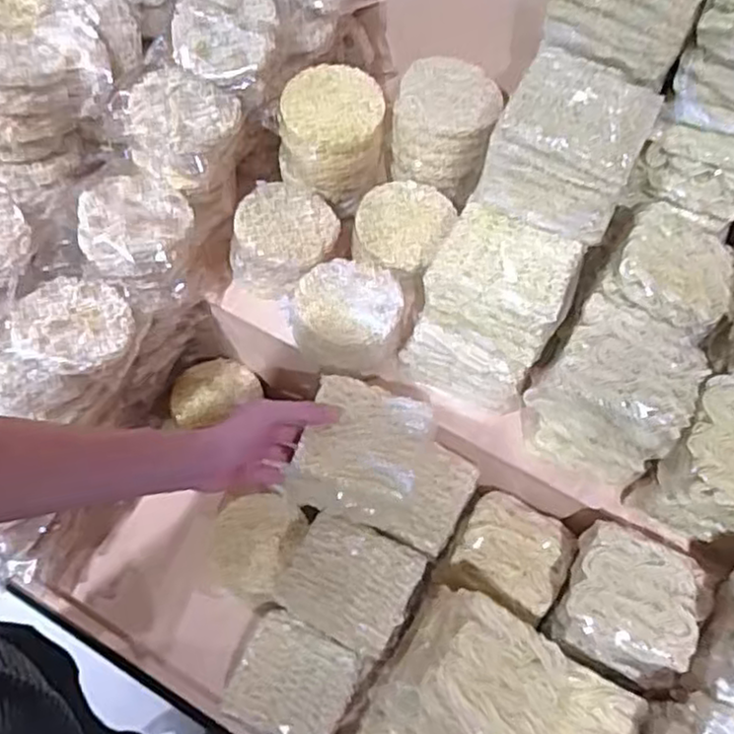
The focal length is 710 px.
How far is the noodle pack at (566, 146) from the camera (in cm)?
65.3
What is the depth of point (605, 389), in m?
0.636
